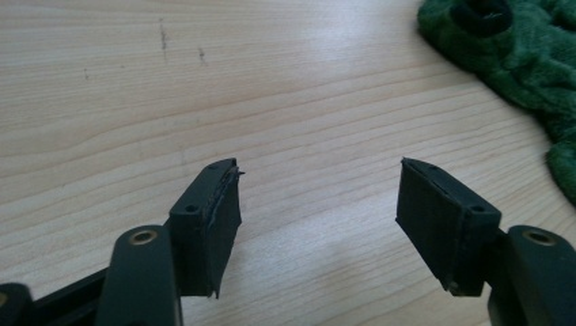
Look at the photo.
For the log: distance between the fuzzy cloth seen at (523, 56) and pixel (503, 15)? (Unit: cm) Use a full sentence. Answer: Taking depth into account, the fuzzy cloth seen at (523, 56) and pixel (503, 15) are 3.5 centimeters apart.
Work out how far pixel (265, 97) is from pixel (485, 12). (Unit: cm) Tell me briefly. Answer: From pixel (265, 97) to pixel (485, 12) it is 13.9 centimeters.
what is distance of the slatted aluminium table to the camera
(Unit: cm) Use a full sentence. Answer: No slatted aluminium table in view, so I can't say.
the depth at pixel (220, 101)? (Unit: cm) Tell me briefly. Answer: Judging by eye, pixel (220, 101) is 16.7 centimeters from the camera.
